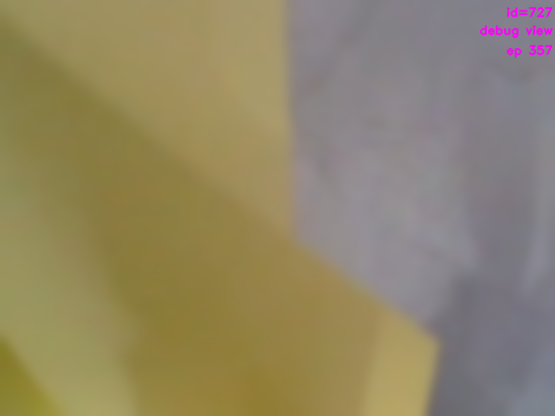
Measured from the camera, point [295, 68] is 11.9 cm away.
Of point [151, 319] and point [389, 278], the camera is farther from point [389, 278].
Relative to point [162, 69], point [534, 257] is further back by 11.9 cm.
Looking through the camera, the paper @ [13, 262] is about 8.2 cm away.
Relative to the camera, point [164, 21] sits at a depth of 9.4 cm.
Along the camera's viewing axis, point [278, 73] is 11.4 cm out.
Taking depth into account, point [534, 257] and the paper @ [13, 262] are 17.4 cm apart.
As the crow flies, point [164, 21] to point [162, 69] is 0.6 cm.
